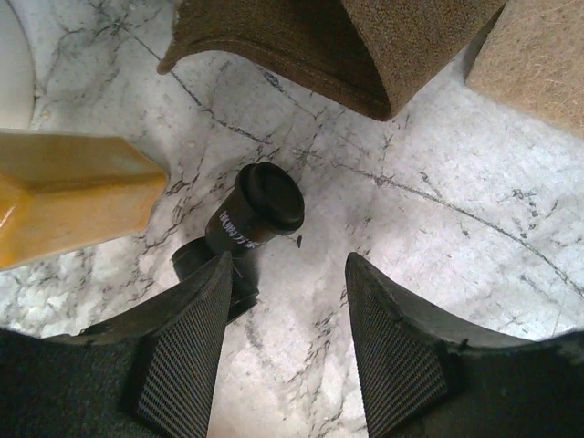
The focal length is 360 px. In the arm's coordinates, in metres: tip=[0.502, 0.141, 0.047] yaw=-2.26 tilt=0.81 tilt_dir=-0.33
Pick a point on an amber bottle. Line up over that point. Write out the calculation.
Amber bottle: pixel (64, 200)
Where the gripper would land: (305, 249)
Offset right in the image ≈ -0.074 m
Offset up in the image ≈ 0.027 m
Image right, in the arm's axes = (cos(yaw), sin(yaw)) = (cos(-2.26), sin(-2.26)) = (-0.636, -0.772)
Image up, in the arm's axes = (-sin(yaw), cos(yaw)) = (0.772, -0.636)
Move = offset right × image right + offset up × image up = -0.074 × (-0.636, -0.772) + 0.027 × (0.772, -0.636) = (0.068, 0.040) m
Target = tip + move = (0.502, 0.141) + (0.068, 0.040) = (0.570, 0.181) m
Length of the move = √(0.068² + 0.040²) = 0.079 m
Lined up before the move (within 0.02 m)? 0.079 ≥ 0.02, so no
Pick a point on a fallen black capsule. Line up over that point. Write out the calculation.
Fallen black capsule: pixel (260, 205)
Where the gripper would land: (305, 249)
Offset right in the image ≈ -0.010 m
Offset up in the image ≈ 0.024 m
Image right, in the arm's axes = (cos(yaw), sin(yaw)) = (cos(-2.26), sin(-2.26)) = (-0.636, -0.772)
Image up, in the arm's axes = (-sin(yaw), cos(yaw)) = (0.772, -0.636)
Move = offset right × image right + offset up × image up = -0.010 × (-0.636, -0.772) + 0.024 × (0.772, -0.636) = (0.025, -0.008) m
Target = tip + move = (0.502, 0.141) + (0.025, -0.008) = (0.527, 0.133) m
Length of the move = √(0.025² + (-0.008)²) = 0.026 m
Lined up before the move (within 0.02 m)? 0.026 ≥ 0.02, so no
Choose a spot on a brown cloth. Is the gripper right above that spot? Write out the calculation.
Brown cloth: pixel (337, 46)
Where the gripper would land: (305, 249)
Offset right in the image ≈ 0.017 m
Offset up in the image ≈ 0.091 m
Image right, in the arm's axes = (cos(yaw), sin(yaw)) = (cos(-2.26), sin(-2.26)) = (-0.636, -0.772)
Image up, in the arm's axes = (-sin(yaw), cos(yaw)) = (0.772, -0.636)
Move = offset right × image right + offset up × image up = 0.017 × (-0.636, -0.772) + 0.091 × (0.772, -0.636) = (0.059, -0.071) m
Target = tip + move = (0.502, 0.141) + (0.059, -0.071) = (0.561, 0.070) m
Length of the move = √(0.059² + (-0.071)²) = 0.092 m
Lined up (within 0.02 m)? 0.092 ≥ 0.02, so no
